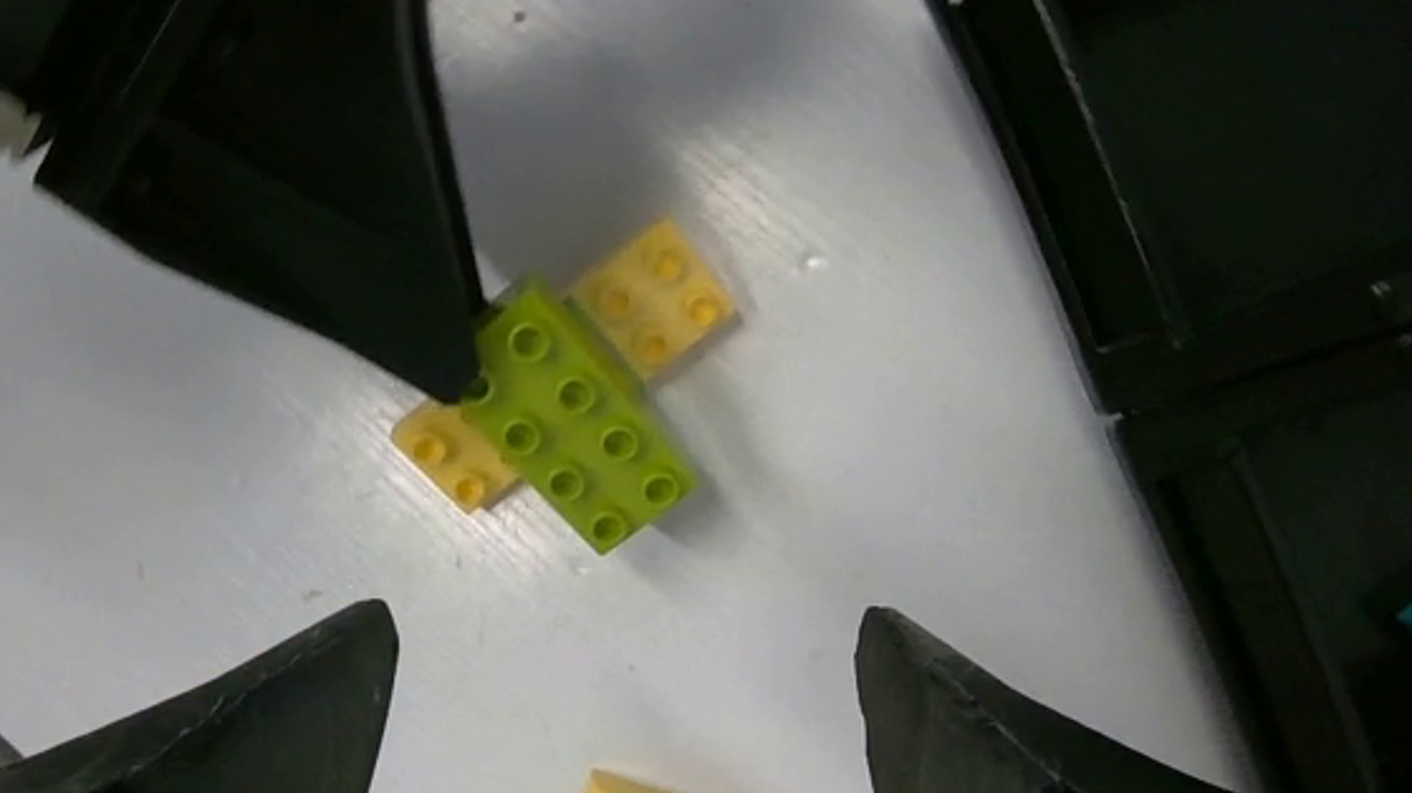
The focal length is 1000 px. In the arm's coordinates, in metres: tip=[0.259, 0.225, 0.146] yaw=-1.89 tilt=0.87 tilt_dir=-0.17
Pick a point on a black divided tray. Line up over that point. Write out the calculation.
Black divided tray: pixel (1297, 488)
Spot straight below the gripper: (724, 560)
Gap right in the image ~ 0.147 m
Gap up in the image ~ 0.021 m
Image right, in the arm's axes = (cos(yaw), sin(yaw)) = (cos(-1.89), sin(-1.89)) = (-0.314, -0.949)
Image up, in the arm's axes = (-sin(yaw), cos(yaw)) = (0.949, -0.314)
Move = gap right * image right + gap up * image up = 0.147 * (-0.314, -0.949) + 0.021 * (0.949, -0.314) = (-0.026, -0.146) m
New position = tip + move = (0.259, 0.225) + (-0.026, -0.146) = (0.233, 0.079) m
Length of the move = sqrt((-0.026)**2 + (-0.146)**2) = 0.148 m
Already lined up (within 0.02 m)? 0.148 >= 0.02, so no
